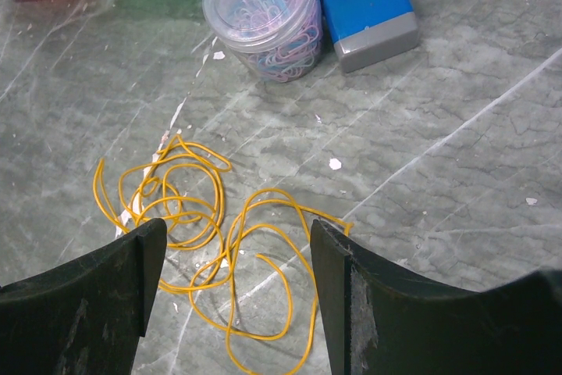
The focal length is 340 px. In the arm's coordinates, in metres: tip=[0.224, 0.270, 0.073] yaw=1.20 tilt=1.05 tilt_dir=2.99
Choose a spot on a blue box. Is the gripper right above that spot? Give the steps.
Blue box: pixel (370, 23)
Going straight down, the gripper lands at: (278, 229)
Gap right in the image: about 0.060 m
Gap up in the image: about 0.108 m
Image right, in the arm's axes = (cos(yaw), sin(yaw)) = (cos(1.20), sin(1.20)) = (0.362, 0.932)
Image up, in the arm's axes = (-sin(yaw), cos(yaw)) = (-0.932, 0.362)
Move = gap right * image right + gap up * image up = 0.060 * (0.362, 0.932) + 0.108 * (-0.932, 0.362) = (-0.079, 0.095) m
Goal = tip + move = (0.224, 0.270) + (-0.079, 0.095) = (0.145, 0.365) m
Distance to move = sqrt((-0.079)^2 + 0.095^2) = 0.124 m
Lined up (within 0.02 m)? 0.124 >= 0.02, so no
